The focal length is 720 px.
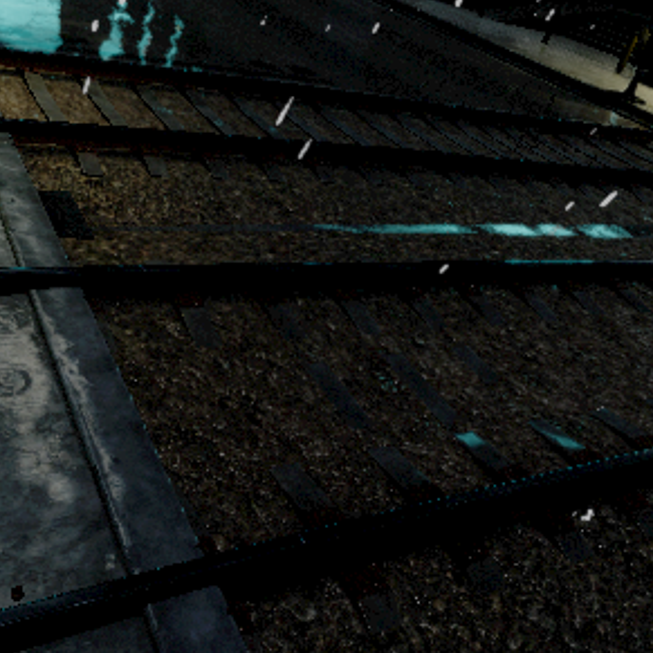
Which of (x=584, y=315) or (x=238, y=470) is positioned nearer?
(x=238, y=470)

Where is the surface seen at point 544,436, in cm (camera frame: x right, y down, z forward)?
(134, 64, 493)

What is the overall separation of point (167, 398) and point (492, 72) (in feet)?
52.3

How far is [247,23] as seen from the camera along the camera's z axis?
14.2 m

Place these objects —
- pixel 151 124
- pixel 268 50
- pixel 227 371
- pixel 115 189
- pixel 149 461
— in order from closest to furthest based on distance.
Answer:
pixel 149 461 → pixel 227 371 → pixel 115 189 → pixel 151 124 → pixel 268 50

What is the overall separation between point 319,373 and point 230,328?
65cm

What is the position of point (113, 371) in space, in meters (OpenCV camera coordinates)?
(-1.15, 0.22, 3.83)

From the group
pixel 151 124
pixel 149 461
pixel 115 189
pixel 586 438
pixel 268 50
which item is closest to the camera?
pixel 149 461

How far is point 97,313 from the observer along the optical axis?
429cm

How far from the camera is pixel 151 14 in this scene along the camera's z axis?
12.4m

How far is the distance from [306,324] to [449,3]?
2683 cm

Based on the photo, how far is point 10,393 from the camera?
3490 mm

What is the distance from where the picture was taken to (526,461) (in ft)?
15.3

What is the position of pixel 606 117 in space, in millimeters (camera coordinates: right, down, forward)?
(6352, -4871, 16611)

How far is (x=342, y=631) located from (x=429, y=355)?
2.42m

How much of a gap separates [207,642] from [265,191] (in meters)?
4.80

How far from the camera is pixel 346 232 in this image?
692cm

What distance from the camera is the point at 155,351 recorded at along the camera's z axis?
4.29 m

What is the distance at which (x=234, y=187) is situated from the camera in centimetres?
679

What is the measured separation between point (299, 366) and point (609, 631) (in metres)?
2.05

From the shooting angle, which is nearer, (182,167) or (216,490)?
(216,490)

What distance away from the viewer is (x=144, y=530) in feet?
10.3

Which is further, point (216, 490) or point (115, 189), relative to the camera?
point (115, 189)
